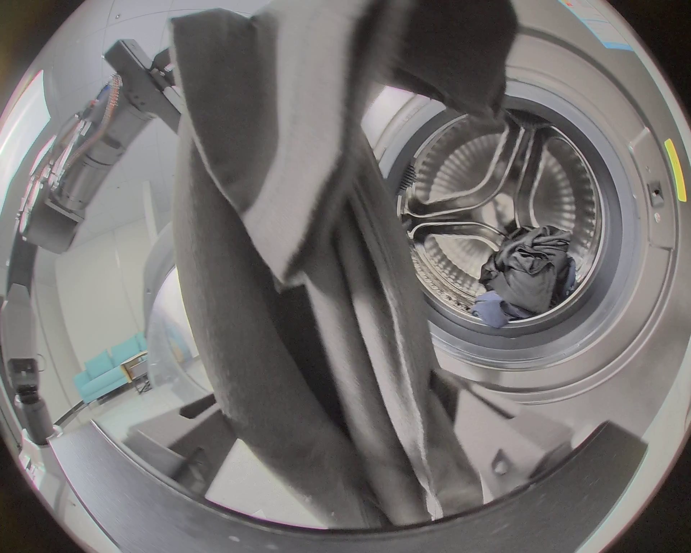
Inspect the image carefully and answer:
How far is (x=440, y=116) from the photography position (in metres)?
0.15

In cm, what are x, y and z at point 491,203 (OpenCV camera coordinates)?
(32.1, -16.0, 33.3)

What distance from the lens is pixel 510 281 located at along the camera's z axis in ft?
0.79

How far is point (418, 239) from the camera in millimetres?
526

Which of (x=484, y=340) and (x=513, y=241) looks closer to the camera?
(x=484, y=340)

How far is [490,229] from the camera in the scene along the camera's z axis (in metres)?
0.35

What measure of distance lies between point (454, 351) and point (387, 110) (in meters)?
0.33

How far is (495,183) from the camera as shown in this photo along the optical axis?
0.31 meters

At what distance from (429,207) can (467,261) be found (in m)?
0.17

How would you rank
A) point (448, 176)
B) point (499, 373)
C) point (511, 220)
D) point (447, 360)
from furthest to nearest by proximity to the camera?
point (448, 176) > point (511, 220) > point (447, 360) > point (499, 373)

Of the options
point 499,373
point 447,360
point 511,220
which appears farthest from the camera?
point 511,220

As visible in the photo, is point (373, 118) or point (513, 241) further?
point (513, 241)

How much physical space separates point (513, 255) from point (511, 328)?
126mm

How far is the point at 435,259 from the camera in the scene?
502 millimetres

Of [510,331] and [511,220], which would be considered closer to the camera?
[510,331]

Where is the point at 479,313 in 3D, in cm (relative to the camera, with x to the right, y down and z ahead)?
(21.5, 6.1, 25.9)

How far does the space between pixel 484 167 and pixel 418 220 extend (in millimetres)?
224

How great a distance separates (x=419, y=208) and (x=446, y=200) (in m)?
0.08

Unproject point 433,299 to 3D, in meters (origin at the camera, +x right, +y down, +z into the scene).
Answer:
(0.146, 0.039, 0.296)

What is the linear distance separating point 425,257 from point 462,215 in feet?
0.53

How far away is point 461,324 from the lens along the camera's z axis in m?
0.26

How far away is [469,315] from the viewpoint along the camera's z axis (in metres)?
0.27

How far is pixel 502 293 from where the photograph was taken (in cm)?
25.0
